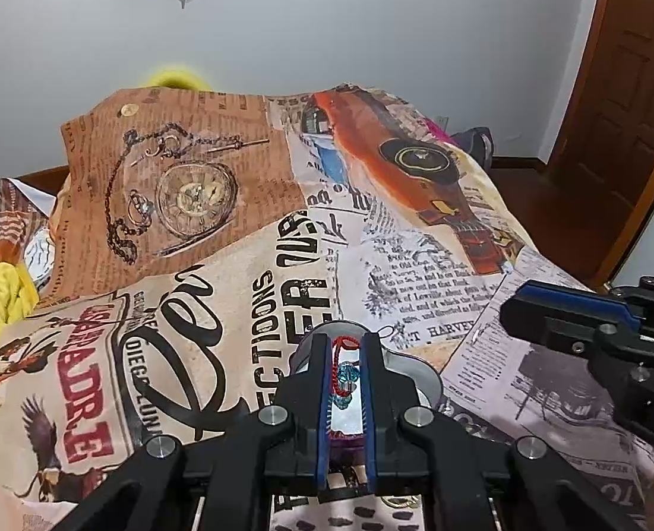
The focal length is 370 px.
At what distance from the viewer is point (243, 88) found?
49.80 inches

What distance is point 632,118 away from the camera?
1.247 metres

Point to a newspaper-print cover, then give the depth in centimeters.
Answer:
(228, 287), 33.7 centimeters

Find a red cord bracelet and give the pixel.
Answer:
(346, 370)

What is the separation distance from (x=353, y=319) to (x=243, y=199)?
11.23 inches

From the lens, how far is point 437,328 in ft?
0.965

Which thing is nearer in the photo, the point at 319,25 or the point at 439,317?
the point at 439,317

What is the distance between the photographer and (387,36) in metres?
1.268

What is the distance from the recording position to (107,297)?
403 millimetres

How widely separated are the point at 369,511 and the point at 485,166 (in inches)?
62.59

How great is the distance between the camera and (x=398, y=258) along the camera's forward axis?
357mm

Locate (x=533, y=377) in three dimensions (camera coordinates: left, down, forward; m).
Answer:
(-0.164, 0.092, 0.251)

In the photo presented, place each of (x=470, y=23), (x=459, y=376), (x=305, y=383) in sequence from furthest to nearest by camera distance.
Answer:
1. (x=470, y=23)
2. (x=459, y=376)
3. (x=305, y=383)

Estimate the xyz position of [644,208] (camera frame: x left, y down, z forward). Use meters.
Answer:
(-1.046, -0.181, 0.855)

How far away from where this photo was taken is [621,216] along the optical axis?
1.442 meters

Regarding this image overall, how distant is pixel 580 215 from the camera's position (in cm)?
170.2

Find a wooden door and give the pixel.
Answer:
[644,67]

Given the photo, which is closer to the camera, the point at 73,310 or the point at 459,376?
the point at 459,376

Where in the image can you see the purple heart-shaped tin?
(422, 376)

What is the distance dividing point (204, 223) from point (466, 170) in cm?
49.6

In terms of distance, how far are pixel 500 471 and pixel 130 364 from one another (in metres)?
0.259
